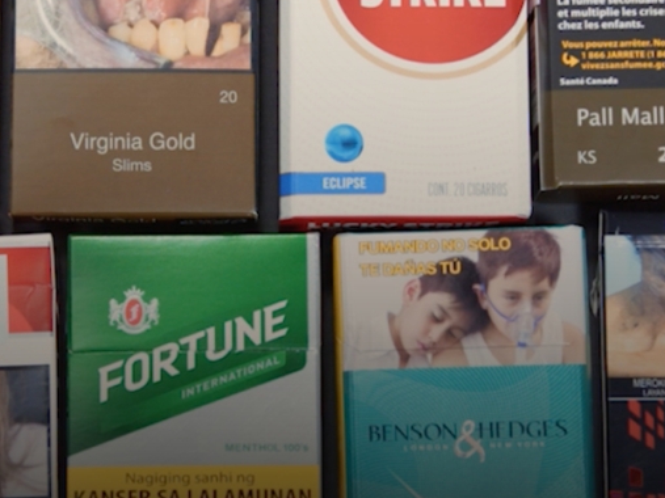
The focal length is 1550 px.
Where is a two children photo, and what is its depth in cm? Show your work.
Position in the image: (475, 311)
Opposite edges: (344, 350), (580, 287)
Size in pixels = √((580 - 344)² + (350 - 287)²) = 244 px
True size ≈ 5.3 cm
Distance from the camera = focal length · true size / size in pixels = 1550 · 5.3 / 244 = 33.7 cm
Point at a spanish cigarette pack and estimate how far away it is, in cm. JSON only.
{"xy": [464, 408], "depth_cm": 33.6}
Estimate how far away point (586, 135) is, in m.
0.331
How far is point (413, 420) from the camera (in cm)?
33.7
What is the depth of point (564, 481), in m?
0.336
